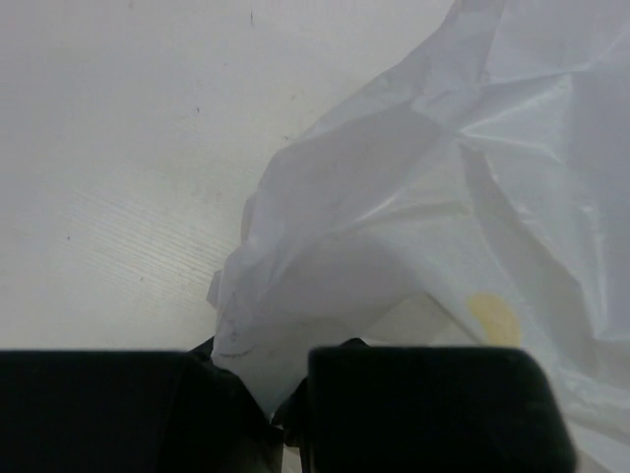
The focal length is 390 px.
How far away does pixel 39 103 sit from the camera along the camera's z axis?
0.303m

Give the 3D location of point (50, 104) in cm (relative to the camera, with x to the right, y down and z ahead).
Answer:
(-20.9, -11.1, 30.5)

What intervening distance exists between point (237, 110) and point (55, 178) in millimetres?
160

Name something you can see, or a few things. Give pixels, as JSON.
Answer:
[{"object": "plastic bag", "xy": [443, 197]}]

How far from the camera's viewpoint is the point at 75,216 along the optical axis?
294 millimetres

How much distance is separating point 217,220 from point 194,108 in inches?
4.03

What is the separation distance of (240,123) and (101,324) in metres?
0.205

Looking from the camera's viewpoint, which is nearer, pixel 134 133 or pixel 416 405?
pixel 416 405

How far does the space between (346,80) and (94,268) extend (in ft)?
0.960

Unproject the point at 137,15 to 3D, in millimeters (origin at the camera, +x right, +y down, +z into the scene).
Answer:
(-157, -204, 342)

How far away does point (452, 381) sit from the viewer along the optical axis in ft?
0.108

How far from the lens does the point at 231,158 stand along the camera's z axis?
344mm

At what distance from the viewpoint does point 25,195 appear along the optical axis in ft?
0.940

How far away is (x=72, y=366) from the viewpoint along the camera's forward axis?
34 millimetres

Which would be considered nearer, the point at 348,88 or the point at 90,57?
the point at 90,57

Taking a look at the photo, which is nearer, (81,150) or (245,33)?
(81,150)

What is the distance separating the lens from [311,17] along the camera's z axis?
39.6 cm

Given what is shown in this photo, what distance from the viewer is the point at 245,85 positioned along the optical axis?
35.9 centimetres
